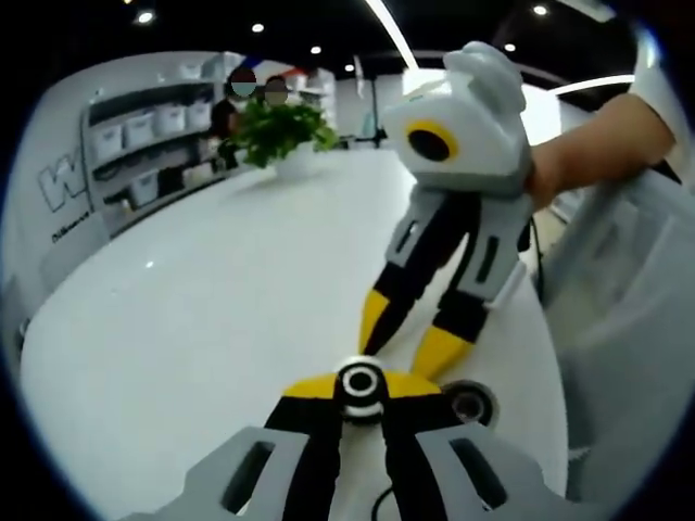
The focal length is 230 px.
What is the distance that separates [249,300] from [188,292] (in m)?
0.10

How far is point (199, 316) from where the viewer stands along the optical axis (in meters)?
0.19

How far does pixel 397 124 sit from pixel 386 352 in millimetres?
146

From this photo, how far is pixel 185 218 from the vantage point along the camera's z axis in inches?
20.41

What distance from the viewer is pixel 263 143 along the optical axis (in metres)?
0.61

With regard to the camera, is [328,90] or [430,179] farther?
[328,90]

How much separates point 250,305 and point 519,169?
0.24 metres

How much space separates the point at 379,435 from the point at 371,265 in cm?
17.8

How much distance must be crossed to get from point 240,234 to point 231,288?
15.9 centimetres

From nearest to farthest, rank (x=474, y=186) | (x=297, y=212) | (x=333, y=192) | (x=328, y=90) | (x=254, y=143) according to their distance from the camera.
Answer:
1. (x=474, y=186)
2. (x=297, y=212)
3. (x=333, y=192)
4. (x=254, y=143)
5. (x=328, y=90)

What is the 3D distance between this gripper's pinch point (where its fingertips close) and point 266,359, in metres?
0.08

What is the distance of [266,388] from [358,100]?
5.20 meters

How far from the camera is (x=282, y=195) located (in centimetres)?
55.6

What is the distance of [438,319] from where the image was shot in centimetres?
11.5

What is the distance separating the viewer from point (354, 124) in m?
4.19

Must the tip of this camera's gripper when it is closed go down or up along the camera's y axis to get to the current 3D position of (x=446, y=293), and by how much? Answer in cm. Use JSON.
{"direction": "up", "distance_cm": 4.4}

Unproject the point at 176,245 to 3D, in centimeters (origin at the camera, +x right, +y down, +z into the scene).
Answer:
(-35.3, -4.2, 35.6)

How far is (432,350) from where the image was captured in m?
0.11

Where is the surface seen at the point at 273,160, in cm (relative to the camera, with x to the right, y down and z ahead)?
(-27.2, -35.4, 67.2)

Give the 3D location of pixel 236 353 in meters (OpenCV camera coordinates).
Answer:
(-0.095, 0.069, 0.157)

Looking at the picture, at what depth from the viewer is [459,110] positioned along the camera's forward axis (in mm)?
77

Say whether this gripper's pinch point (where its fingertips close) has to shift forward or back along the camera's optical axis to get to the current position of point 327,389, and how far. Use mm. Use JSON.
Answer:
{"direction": "back", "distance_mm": 28}

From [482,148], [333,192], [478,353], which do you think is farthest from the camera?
[333,192]

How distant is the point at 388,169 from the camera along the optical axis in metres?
0.80

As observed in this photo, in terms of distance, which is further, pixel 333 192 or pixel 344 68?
pixel 344 68

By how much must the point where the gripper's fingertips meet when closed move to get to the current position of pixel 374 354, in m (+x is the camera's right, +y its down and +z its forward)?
(0.009, 0.002, 0.036)

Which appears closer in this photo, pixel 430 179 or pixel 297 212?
pixel 430 179
